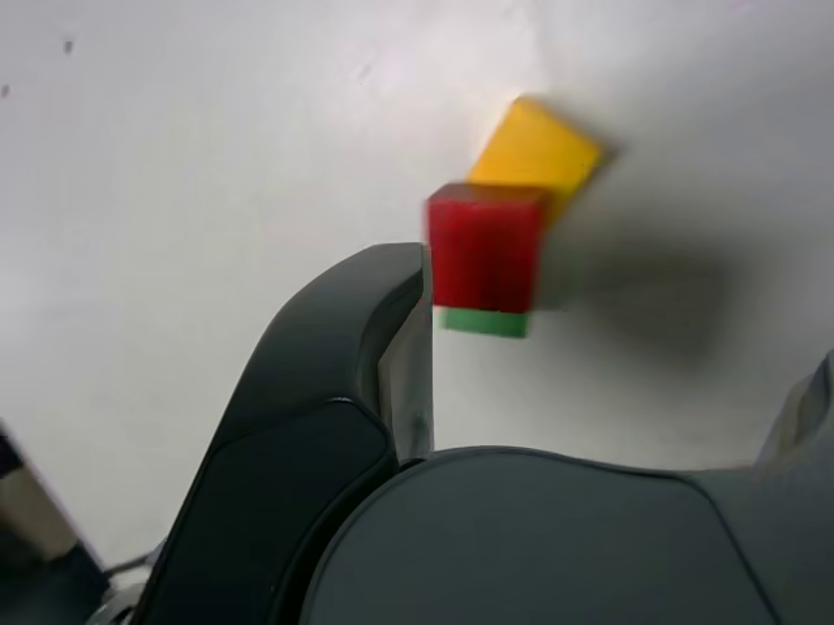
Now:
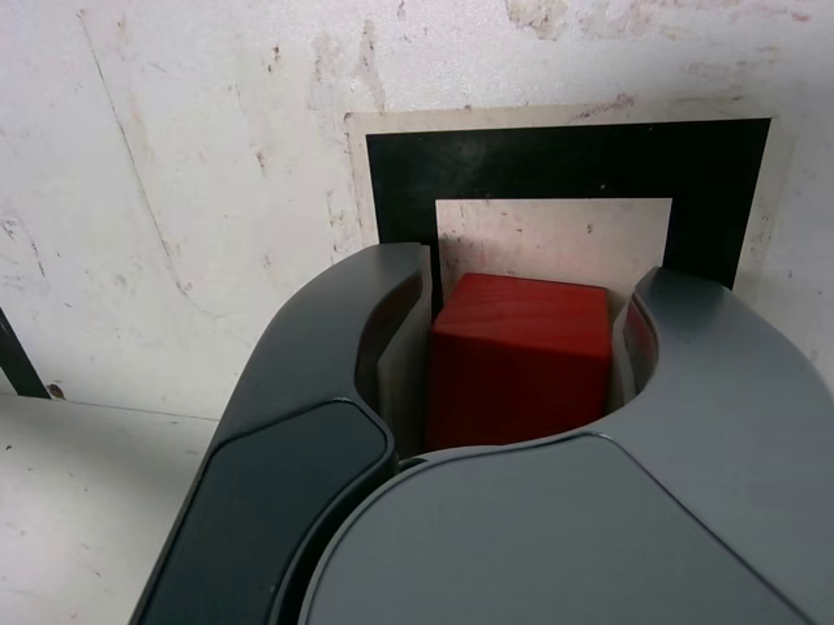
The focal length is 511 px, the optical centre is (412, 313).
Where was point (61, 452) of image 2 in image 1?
out of view
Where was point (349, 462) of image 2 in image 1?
on the gripper
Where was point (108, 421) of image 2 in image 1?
out of view
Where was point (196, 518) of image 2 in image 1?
on the gripper
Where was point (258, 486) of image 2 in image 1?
on the gripper
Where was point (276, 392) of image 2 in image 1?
on the gripper
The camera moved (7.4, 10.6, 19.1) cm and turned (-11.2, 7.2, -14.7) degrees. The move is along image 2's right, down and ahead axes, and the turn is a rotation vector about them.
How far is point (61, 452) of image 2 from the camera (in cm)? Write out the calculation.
Match in image 1: out of view, so can't triangulate
Depth ≈ 25.2 cm
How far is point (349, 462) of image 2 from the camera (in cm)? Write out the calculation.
Match in image 1: it moves with the camera, so can't triangulate
Depth ≈ 6.7 cm
